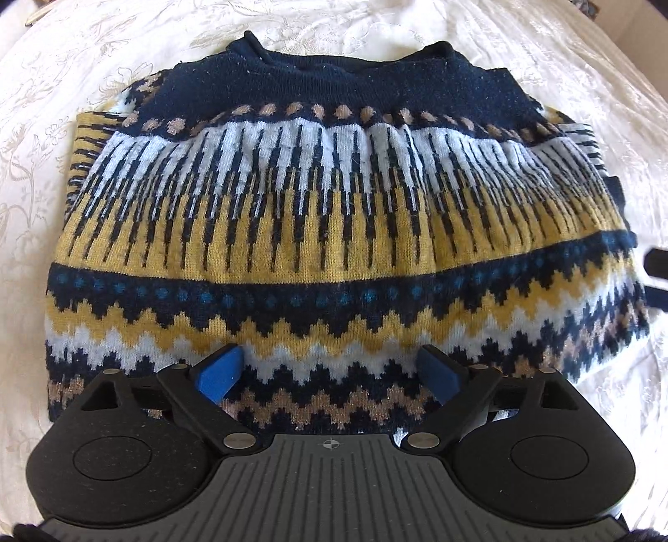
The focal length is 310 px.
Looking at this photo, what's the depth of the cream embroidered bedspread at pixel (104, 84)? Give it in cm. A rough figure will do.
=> 18 centimetres
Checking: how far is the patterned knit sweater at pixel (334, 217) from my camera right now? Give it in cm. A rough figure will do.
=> 15 centimetres
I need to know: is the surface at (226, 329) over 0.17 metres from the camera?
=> No
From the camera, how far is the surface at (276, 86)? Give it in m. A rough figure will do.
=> 0.17 metres
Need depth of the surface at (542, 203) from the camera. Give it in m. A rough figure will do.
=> 0.16 metres
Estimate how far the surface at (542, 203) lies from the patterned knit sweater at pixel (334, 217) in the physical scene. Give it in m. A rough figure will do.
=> 0.14 metres
